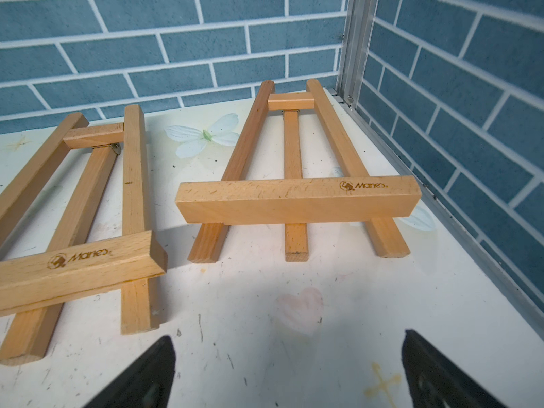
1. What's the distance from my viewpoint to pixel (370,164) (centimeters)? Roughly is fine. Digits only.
28
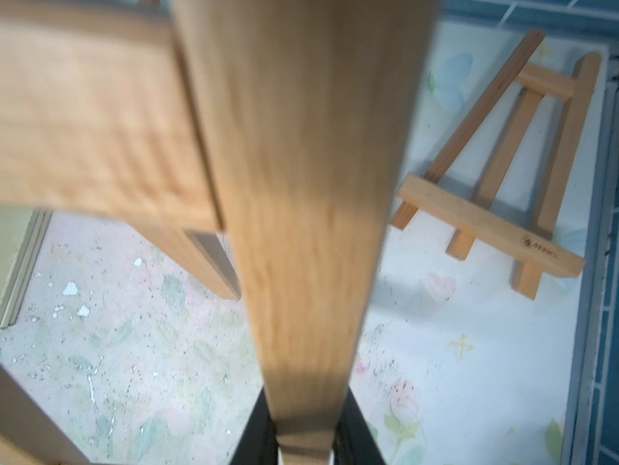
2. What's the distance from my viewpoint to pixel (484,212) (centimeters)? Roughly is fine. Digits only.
29
